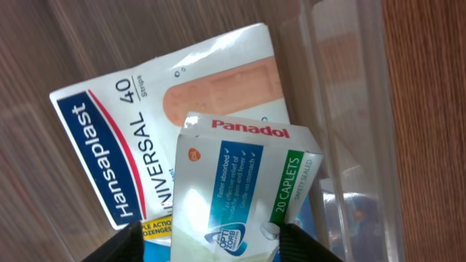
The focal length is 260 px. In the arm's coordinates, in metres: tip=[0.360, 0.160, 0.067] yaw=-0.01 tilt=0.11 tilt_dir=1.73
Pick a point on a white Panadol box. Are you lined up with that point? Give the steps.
White Panadol box: at (247, 160)
Where the gripper would land: (217, 225)
Error right in the picture ≈ 0.011 m
Error up in the picture ≈ 0.028 m
Picture right, in the arm's axes = (cos(yaw), sin(yaw)) = (cos(-0.01), sin(-0.01)) = (1.000, -0.010)
Picture up, in the arm's axes = (-sin(yaw), cos(yaw)) = (0.010, 1.000)
Move = error right × picture right + error up × picture up = 0.011 × (1.000, -0.010) + 0.028 × (0.010, 1.000) = (0.011, 0.028) m
Target = tip + move = (0.360, 0.160) + (0.011, 0.028) = (0.371, 0.188) m
Length of the move = √(0.011² + 0.028²) = 0.030 m
Lined up (within 0.02 m)? 0.030 ≥ 0.02, so no
